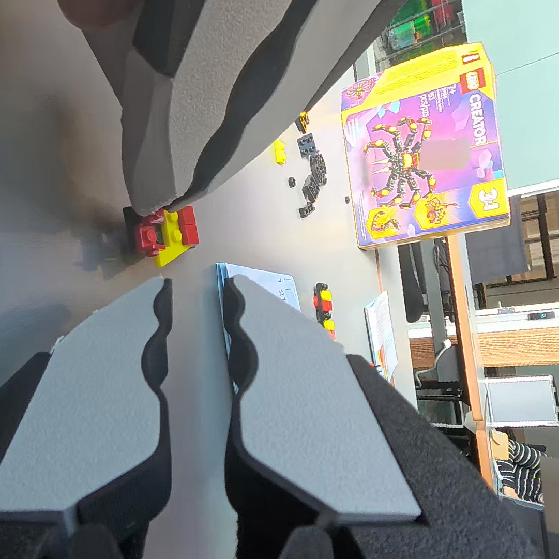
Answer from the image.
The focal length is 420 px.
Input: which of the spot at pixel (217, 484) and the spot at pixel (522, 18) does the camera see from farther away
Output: the spot at pixel (522, 18)
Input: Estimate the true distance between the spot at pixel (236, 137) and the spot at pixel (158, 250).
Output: 49 millimetres
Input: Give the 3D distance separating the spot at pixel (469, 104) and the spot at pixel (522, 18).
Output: 4211 millimetres
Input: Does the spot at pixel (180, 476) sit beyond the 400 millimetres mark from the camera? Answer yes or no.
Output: no
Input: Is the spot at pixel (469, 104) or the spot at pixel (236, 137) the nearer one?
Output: the spot at pixel (236, 137)
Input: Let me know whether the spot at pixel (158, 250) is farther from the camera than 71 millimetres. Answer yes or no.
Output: yes
